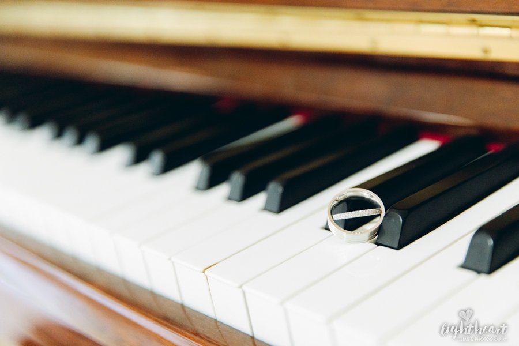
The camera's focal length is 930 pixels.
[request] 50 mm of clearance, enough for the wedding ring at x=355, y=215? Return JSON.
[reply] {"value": true}
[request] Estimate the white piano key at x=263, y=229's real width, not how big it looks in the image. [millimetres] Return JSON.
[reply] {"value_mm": 21}
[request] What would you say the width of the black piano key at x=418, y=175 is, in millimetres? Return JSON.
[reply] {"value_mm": 11}
